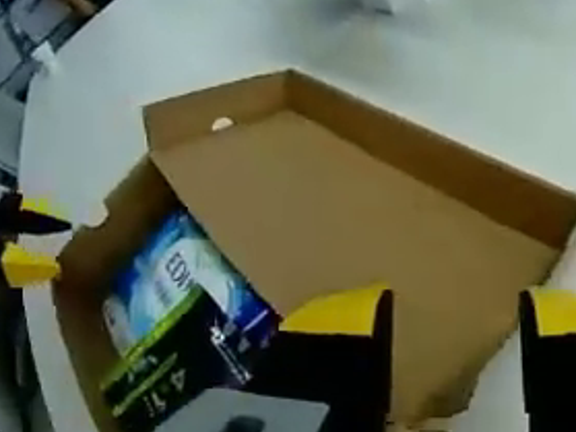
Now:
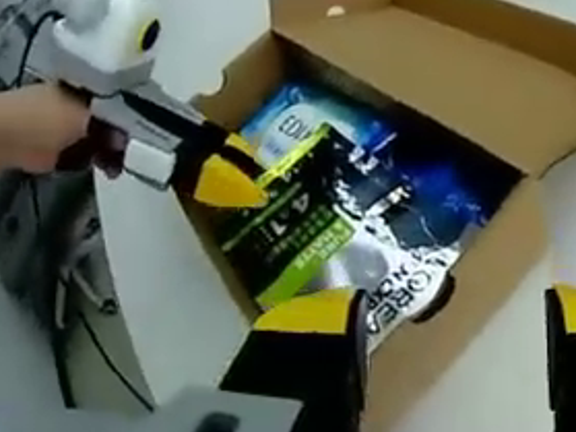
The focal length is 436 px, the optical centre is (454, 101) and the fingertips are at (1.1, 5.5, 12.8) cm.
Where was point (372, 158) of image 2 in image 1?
[243, 338]
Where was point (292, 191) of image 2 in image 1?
[169, 361]
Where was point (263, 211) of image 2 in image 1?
[146, 379]
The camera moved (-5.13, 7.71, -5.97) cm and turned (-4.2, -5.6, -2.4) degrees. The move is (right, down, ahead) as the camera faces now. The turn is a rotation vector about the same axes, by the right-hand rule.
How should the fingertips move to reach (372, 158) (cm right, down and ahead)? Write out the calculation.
Same point in image 1: (243, 338)
Lens distortion: too large to triangulate
Estimated depth: about 28.0 cm
Right of the camera = (x - centre x) * depth / focal length = (372 - 454) * 28.0 / 436 = -5.3 cm
Down from the camera = (y - centre y) * depth / focal length = (158 - 101) * 28.0 / 436 = 3.7 cm
Offset = (right, down, depth) - fingertips = (-5.3, 3.7, 28.0) - (1.1, 5.5, 12.8) = (-6.4, -1.8, 15.2) cm
If I closed now, would that point be between the fingertips? no
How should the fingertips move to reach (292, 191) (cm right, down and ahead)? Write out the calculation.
Same point in image 1: (169, 361)
Lens distortion: too large to triangulate
Estimated depth: about 27.4 cm
Right of the camera: about -10.9 cm
Down from the camera: about 6.1 cm
Offset = (right, down, depth) - fingertips = (-10.9, 6.1, 27.4) - (1.1, 5.5, 12.8) = (-12.0, 0.6, 14.6) cm
If I closed now, would that point be between the fingertips? no
